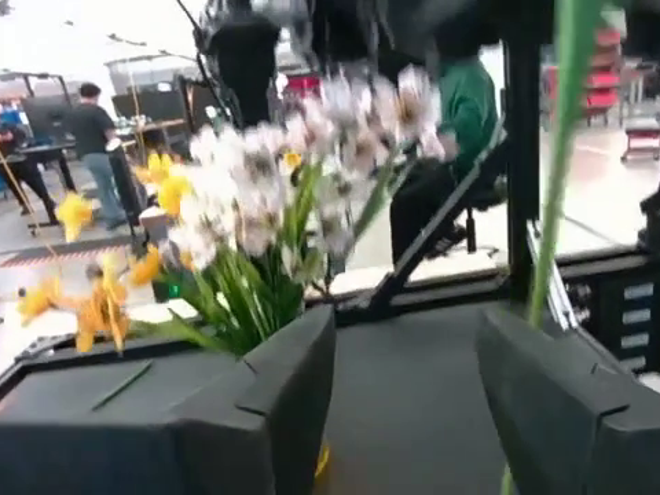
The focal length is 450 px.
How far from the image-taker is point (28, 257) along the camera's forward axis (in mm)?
4384

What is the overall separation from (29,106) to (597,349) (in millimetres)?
5601

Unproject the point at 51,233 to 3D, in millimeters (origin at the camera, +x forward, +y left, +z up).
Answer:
(4998, 2951, 153)

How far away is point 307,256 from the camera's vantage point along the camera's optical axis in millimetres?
250

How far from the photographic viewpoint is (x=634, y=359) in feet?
2.117

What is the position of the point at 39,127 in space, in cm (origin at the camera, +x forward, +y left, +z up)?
(479.0, 294.4, 122.4)

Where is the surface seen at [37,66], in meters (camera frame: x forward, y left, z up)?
(4.708, 2.904, 1.807)

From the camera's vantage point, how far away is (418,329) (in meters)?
0.585

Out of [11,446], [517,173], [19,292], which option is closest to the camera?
[11,446]

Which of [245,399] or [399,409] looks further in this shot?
[399,409]

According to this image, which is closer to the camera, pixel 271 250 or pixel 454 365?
pixel 271 250

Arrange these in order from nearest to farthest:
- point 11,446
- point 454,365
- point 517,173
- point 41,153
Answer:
point 11,446, point 454,365, point 517,173, point 41,153

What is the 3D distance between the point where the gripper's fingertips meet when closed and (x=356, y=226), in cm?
14.8

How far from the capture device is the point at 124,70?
4.698 m

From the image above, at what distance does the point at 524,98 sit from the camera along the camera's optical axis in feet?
1.771

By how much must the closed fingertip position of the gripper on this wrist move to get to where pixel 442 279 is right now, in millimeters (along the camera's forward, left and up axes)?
(568, -154, -30)

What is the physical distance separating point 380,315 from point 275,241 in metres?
0.413

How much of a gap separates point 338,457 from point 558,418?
1.247ft

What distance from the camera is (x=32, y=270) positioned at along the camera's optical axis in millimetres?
4086

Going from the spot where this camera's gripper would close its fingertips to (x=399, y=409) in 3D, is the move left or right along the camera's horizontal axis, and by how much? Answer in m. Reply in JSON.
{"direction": "right", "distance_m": 0.052}

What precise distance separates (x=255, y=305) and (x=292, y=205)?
0.069m

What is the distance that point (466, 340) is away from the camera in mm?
542

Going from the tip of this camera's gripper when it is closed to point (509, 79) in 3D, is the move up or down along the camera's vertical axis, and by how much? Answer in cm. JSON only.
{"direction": "up", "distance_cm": 23.1}

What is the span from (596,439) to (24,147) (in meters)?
5.776

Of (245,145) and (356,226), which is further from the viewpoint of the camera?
(356,226)

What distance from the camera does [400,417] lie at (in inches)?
17.35

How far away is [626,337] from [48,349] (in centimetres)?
86.0
